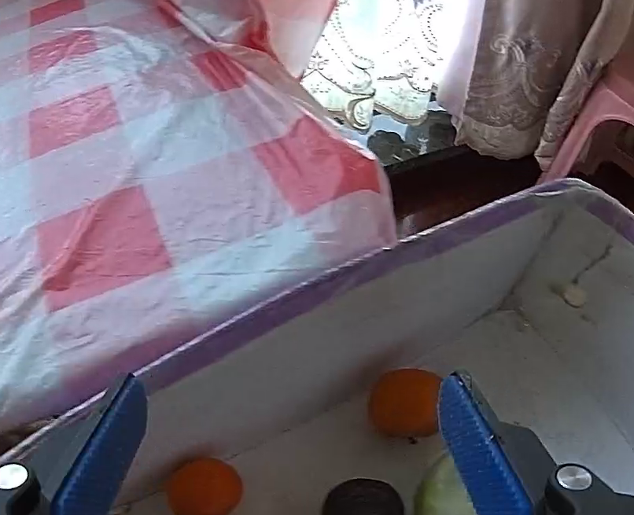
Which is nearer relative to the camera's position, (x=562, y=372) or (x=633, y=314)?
(x=633, y=314)

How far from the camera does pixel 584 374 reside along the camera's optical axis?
27.1 centimetres

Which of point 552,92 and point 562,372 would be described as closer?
point 562,372

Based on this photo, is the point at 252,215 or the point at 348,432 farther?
the point at 348,432

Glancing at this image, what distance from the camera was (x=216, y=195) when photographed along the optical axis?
21.3cm

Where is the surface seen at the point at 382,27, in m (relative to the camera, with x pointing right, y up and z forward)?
(0.147, 0.500, 0.965)

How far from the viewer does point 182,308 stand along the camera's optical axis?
0.576 feet

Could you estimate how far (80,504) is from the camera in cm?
6.8

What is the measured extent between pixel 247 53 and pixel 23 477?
0.260 metres

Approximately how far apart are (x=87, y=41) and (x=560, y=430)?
42.8cm

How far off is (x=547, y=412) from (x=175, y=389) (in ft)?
0.724

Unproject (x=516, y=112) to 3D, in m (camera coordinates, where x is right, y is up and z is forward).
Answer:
(0.451, 0.325, 0.992)

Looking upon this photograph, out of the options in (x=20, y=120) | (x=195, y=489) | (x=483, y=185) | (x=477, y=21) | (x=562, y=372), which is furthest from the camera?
(x=483, y=185)

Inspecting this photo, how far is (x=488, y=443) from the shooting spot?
0.084 meters

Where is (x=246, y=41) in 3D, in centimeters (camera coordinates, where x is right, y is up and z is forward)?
(-4.2, 13.2, 27.4)

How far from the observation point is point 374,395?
0.244m

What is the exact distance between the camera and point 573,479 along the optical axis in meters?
0.068

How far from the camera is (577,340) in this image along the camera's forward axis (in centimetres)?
27.1

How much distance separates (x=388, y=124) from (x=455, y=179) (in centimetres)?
22.3

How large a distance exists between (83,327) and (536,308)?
263 mm

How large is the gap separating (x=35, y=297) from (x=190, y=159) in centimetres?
9.9

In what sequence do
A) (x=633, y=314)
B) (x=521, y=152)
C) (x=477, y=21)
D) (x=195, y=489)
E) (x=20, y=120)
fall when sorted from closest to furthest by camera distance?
(x=195, y=489), (x=633, y=314), (x=20, y=120), (x=477, y=21), (x=521, y=152)

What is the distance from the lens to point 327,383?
23.9 centimetres
